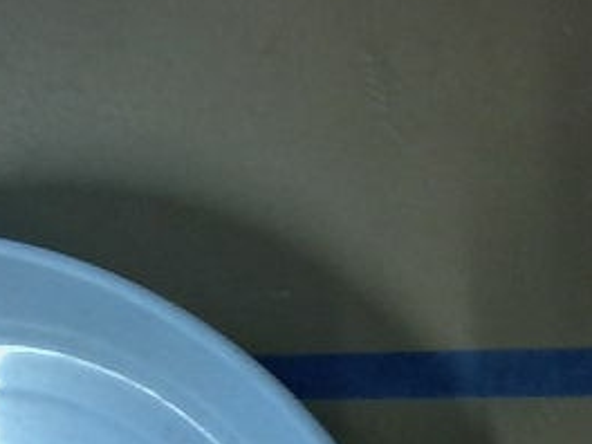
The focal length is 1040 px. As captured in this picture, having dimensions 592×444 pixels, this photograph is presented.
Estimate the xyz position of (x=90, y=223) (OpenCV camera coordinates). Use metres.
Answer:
(-0.042, 0.000, 0.216)

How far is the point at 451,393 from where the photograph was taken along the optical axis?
0.674 feet

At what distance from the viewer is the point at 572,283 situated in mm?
197

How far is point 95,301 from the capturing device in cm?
20.0

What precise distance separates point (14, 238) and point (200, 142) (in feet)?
0.15

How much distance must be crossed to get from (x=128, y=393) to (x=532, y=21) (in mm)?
108

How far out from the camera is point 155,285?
21.6 centimetres

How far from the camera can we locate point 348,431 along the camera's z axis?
8.33 inches

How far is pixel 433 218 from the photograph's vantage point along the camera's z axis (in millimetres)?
201

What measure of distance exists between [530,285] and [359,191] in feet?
0.12

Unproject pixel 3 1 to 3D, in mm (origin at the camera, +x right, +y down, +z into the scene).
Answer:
(-58, -43, 212)

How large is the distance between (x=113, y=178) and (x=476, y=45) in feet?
0.25

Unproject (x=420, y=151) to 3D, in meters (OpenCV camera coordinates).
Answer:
(0.023, -0.013, 0.199)

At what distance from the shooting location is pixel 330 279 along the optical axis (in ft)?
0.68

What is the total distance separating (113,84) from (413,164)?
0.202 ft

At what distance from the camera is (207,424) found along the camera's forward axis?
0.694ft

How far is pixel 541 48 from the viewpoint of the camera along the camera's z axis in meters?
0.19

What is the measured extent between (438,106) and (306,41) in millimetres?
28
